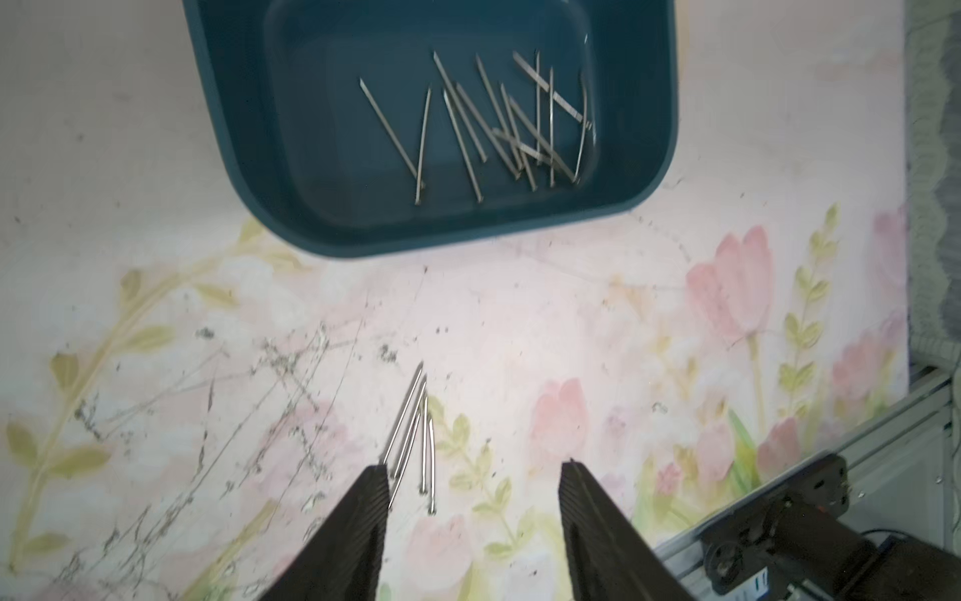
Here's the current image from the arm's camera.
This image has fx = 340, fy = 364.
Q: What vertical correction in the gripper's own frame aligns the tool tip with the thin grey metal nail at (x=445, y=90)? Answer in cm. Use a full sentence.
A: The up/down move of the end effector in its own frame that lines it up with the thin grey metal nail at (x=445, y=90) is 9.9 cm up.
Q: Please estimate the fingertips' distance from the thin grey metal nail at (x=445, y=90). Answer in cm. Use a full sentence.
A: The gap from the gripper tips to the thin grey metal nail at (x=445, y=90) is around 22.1 cm.
